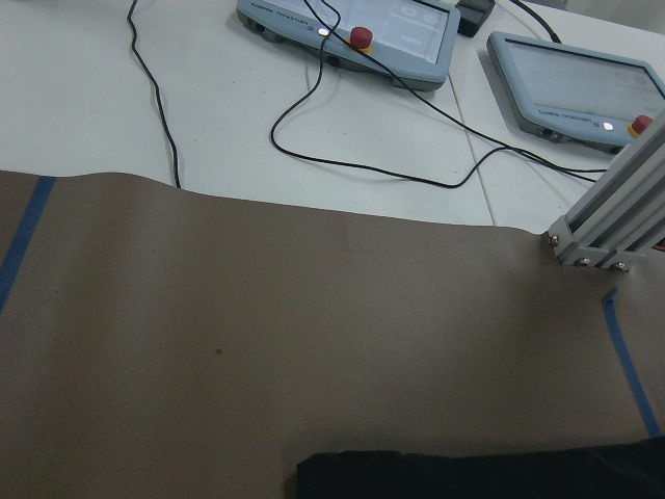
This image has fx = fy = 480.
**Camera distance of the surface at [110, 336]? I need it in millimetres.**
about 265 millimetres

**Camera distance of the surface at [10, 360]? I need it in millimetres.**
about 246 millimetres

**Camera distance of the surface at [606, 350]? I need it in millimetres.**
about 337 millimetres

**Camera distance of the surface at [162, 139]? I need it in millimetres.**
about 509 millimetres

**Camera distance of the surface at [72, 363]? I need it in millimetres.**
about 251 millimetres

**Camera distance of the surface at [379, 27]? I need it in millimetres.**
about 683 millimetres

